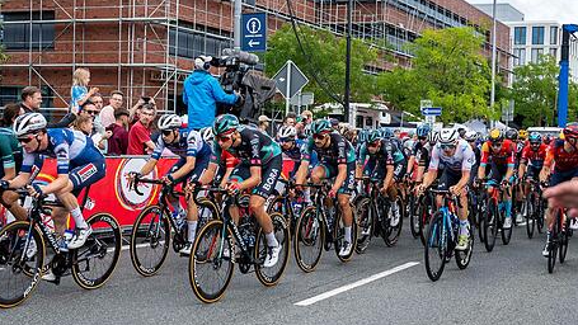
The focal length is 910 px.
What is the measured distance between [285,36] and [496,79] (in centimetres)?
2961

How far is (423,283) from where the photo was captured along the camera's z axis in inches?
414

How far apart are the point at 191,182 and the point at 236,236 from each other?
3.04 feet

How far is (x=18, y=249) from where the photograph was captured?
8784 millimetres

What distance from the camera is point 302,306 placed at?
348 inches

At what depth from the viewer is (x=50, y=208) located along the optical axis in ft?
29.9

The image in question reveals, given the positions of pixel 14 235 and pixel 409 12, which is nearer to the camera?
pixel 14 235

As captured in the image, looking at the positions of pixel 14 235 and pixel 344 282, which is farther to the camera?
pixel 344 282

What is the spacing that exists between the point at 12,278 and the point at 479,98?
49364mm

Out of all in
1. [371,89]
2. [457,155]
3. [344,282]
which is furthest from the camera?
[371,89]

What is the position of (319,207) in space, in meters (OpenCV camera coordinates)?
(0.40, 0.59, 11.90)

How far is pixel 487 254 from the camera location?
13.8 meters

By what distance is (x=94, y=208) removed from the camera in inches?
513

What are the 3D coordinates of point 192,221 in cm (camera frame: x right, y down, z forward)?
(-113, 70, 1078)

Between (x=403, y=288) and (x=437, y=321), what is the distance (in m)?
1.92

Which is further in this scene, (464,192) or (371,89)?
(371,89)

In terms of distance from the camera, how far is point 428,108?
35.8m

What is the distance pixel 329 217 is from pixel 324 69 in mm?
32427

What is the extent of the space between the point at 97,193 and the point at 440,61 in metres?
43.7

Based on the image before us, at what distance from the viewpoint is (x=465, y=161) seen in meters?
12.4

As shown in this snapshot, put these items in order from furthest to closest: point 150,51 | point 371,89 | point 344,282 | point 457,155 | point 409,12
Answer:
point 409,12 → point 371,89 → point 150,51 → point 457,155 → point 344,282

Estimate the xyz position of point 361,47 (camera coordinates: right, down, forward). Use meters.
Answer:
(3.83, -6.06, 48.11)

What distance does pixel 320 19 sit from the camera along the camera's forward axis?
63.3 meters
